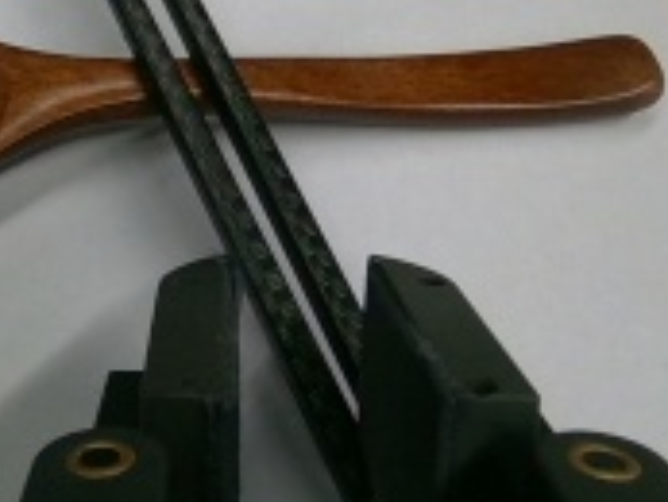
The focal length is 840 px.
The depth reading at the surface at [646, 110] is 0.170m.
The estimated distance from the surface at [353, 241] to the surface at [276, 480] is 0.044m.
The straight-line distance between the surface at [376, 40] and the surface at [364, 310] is 0.081m.
